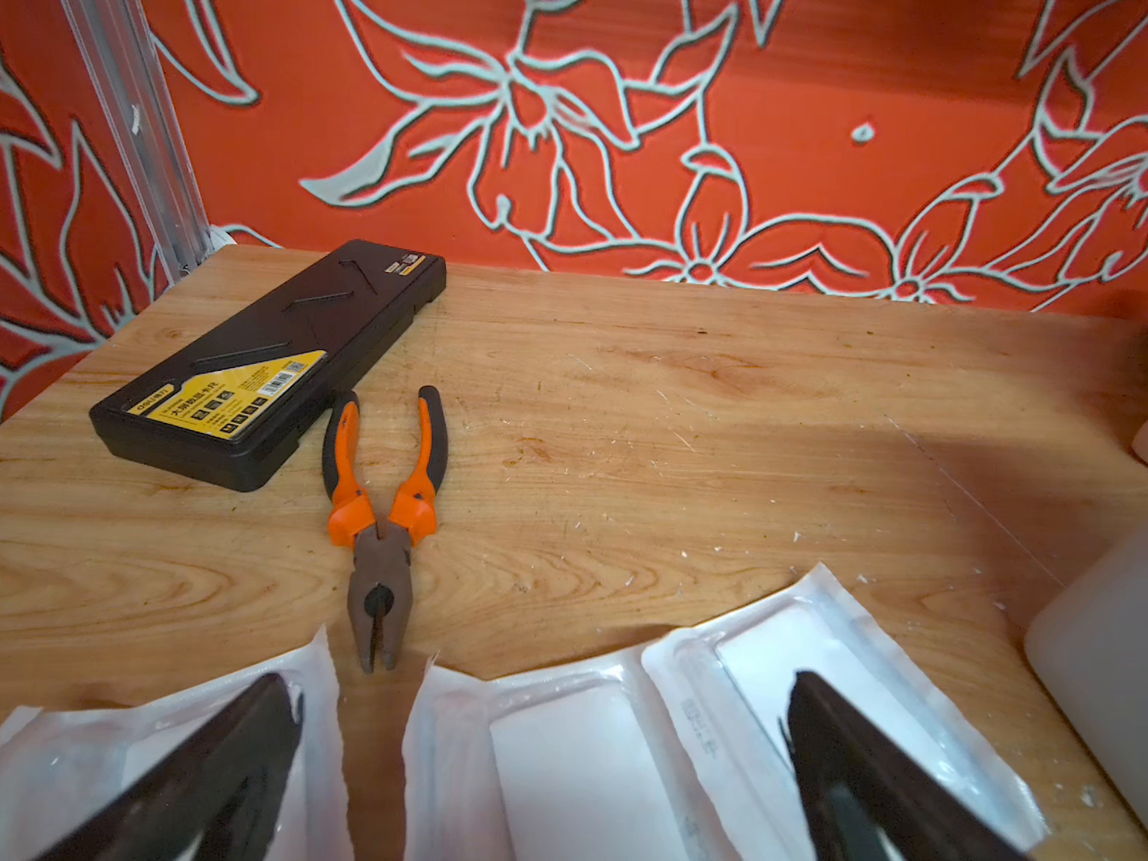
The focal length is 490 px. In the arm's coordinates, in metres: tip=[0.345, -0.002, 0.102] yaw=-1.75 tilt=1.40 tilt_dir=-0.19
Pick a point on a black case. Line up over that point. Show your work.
Black case: at (268, 362)
Where the gripper would land: (523, 840)
Error right in the image ≈ -0.155 m
Error up in the image ≈ 0.199 m
Image right, in the arm's axes = (cos(yaw), sin(yaw)) = (cos(-1.75), sin(-1.75)) = (-0.178, -0.984)
Image up, in the arm's axes = (-sin(yaw), cos(yaw)) = (0.984, -0.178)
Move = error right · image right + error up · image up = -0.155 · (-0.178, -0.984) + 0.199 · (0.984, -0.178) = (0.223, 0.117) m
Goal = tip + move = (0.345, -0.002) + (0.223, 0.117) = (0.568, 0.115) m
Distance to move = √(0.223² + 0.117²) = 0.252 m
Lined up already (within 0.02 m)? 0.252 ≥ 0.02, so no
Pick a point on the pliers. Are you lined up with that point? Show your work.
Pliers: at (383, 527)
Where the gripper would land: (523, 840)
Error right in the image ≈ -0.070 m
Error up in the image ≈ 0.109 m
Image right, in the arm's axes = (cos(yaw), sin(yaw)) = (cos(-1.75), sin(-1.75)) = (-0.178, -0.984)
Image up, in the arm's axes = (-sin(yaw), cos(yaw)) = (0.984, -0.178)
Move = error right · image right + error up · image up = -0.070 · (-0.178, -0.984) + 0.109 · (0.984, -0.178) = (0.120, 0.049) m
Goal = tip + move = (0.345, -0.002) + (0.120, 0.049) = (0.465, 0.047) m
Distance to move = √(0.120² + 0.049²) = 0.130 m
Lined up (within 0.02 m)? 0.130 ≥ 0.02, so no
